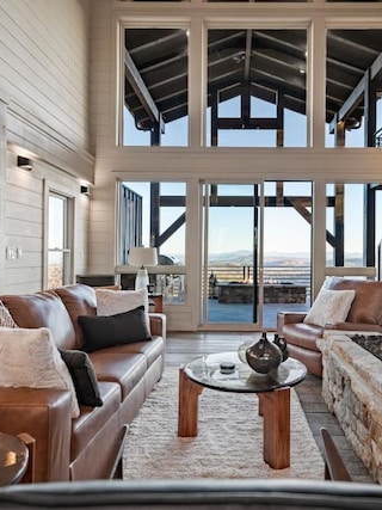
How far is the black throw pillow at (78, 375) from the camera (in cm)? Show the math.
Opposite edges: (72, 349), (94, 407)
Actual size ≈ 31.3 cm
Size in the image = √((94 − 72)² + (407 − 349)²) = 62 px
Focal length ≈ 400 px
Distance from the camera = focal length × actual size ÷ size in the image = 400 × 31.3 ÷ 62 = 201.9 cm
